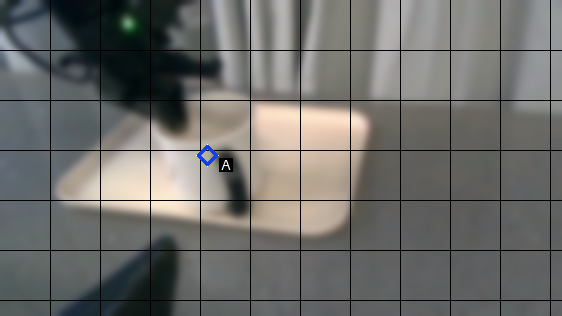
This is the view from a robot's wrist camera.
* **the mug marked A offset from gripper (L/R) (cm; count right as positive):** -12.3
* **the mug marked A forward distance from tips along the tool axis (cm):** 28.4
